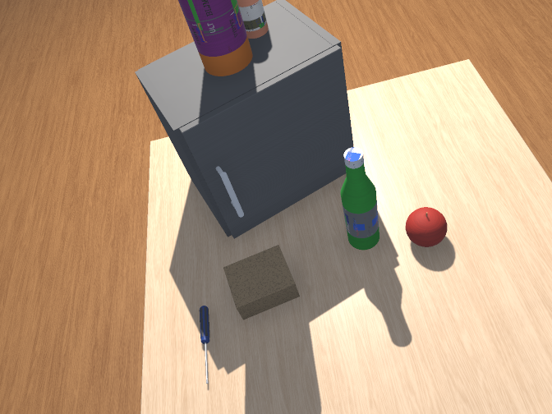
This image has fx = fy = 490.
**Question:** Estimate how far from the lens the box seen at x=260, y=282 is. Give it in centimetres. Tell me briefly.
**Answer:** Around 87.3 cm.

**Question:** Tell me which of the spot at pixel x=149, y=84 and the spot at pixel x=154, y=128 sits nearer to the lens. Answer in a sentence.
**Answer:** The spot at pixel x=149, y=84 is closer to the camera.

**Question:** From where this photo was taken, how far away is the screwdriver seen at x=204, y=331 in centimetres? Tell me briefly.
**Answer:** Approximately 87.5 cm.

